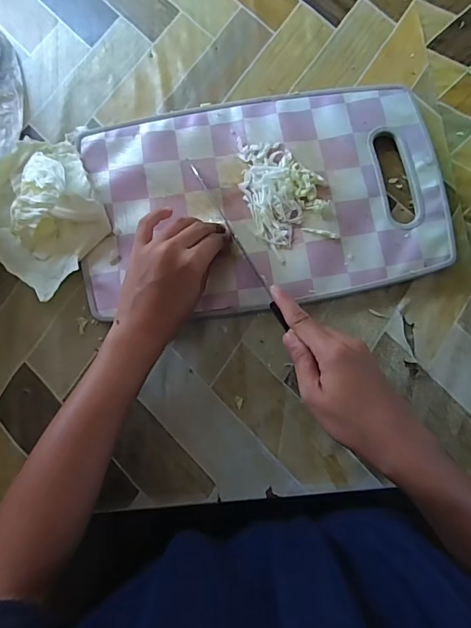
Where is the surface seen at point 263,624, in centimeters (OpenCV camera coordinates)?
(1.4, 15.7, 21.8)

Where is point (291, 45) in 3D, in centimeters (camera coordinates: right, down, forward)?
(6.2, -29.9, 48.1)

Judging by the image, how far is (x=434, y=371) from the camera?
406 millimetres

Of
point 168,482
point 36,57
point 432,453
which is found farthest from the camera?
point 36,57

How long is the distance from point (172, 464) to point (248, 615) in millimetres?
176

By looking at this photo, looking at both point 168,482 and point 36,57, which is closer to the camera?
point 168,482

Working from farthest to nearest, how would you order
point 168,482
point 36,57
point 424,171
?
point 36,57
point 424,171
point 168,482

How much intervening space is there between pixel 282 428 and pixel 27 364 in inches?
9.70

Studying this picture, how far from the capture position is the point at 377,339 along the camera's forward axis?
0.412 meters

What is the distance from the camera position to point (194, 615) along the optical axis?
0.743ft

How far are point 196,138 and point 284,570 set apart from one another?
1.272ft

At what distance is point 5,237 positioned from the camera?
1.417 ft

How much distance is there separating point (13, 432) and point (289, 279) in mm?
291

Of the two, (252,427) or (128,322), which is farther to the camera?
(252,427)

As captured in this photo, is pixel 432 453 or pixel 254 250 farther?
pixel 254 250

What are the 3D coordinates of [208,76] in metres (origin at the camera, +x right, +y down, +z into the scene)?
(-0.030, -0.260, 0.475)

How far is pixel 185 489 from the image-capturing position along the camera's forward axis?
38.3cm

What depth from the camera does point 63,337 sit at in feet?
1.368

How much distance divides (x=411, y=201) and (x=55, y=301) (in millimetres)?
367

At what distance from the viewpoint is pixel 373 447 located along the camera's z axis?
31.0cm

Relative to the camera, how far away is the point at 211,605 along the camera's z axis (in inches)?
9.19

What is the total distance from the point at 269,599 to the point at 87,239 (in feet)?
1.066

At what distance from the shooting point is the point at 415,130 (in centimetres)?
43.5
